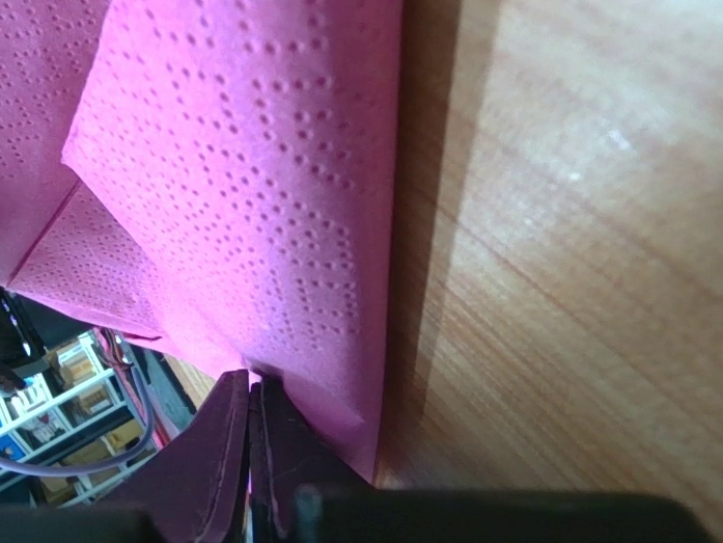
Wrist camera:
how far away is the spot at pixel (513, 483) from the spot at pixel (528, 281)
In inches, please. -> 1.3 inches
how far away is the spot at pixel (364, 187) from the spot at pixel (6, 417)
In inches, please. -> 192.3 inches
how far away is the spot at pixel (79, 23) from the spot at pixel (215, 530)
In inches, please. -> 2.7 inches
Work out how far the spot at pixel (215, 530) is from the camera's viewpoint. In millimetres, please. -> 67 millimetres or so.
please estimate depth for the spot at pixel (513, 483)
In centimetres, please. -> Estimated at 8.2 centimetres.
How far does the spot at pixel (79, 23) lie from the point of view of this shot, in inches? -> About 3.5 inches.
